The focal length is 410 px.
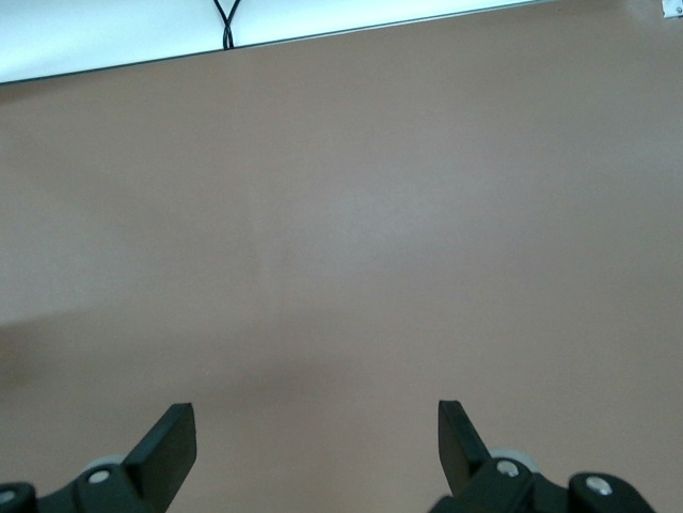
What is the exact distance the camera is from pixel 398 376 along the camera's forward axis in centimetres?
67.7

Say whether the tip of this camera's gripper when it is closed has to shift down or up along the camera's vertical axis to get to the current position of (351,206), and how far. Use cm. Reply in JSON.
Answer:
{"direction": "up", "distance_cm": 14.3}

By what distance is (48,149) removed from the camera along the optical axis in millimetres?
653

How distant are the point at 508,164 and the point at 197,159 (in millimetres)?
504

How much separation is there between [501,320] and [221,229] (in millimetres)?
480

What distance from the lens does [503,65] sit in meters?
0.671

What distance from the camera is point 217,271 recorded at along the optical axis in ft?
2.183

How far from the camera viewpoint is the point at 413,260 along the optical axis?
2.212 ft

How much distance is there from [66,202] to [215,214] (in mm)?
238

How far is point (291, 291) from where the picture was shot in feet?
2.197

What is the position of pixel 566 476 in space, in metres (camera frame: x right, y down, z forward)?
(0.372, 0.365, 0.686)

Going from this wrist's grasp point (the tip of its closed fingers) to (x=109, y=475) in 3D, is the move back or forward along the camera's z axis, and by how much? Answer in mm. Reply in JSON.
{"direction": "back", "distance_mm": 60}

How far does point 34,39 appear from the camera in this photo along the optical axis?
0.645 meters

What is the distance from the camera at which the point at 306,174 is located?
2.185 ft

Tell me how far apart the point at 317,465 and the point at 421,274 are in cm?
35.7

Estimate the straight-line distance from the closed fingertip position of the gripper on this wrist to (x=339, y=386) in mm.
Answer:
533

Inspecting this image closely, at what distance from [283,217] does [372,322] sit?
0.223m

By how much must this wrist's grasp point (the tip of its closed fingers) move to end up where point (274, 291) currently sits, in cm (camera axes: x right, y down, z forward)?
(-10.1, -0.6, 50.5)

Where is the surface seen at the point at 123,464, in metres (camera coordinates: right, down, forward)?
(-0.061, 0.057, 0.113)

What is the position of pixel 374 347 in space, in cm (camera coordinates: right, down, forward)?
(4.9, 14.6, 67.6)

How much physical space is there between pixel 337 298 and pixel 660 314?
0.542 metres

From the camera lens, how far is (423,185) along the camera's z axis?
2.205 ft
